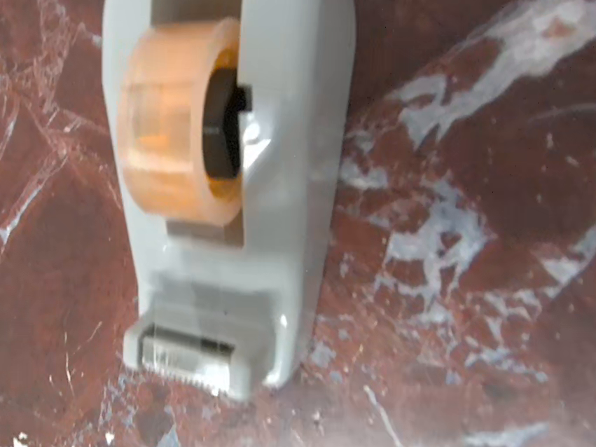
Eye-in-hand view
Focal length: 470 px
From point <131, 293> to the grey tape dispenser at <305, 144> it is 97 mm.
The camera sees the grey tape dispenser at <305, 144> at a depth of 111 mm.
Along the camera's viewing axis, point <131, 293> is 171 mm out.
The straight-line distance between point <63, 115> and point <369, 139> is 113 mm.
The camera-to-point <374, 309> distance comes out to 156 mm.
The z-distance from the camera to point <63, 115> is 167 mm.
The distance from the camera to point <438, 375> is 156 mm.
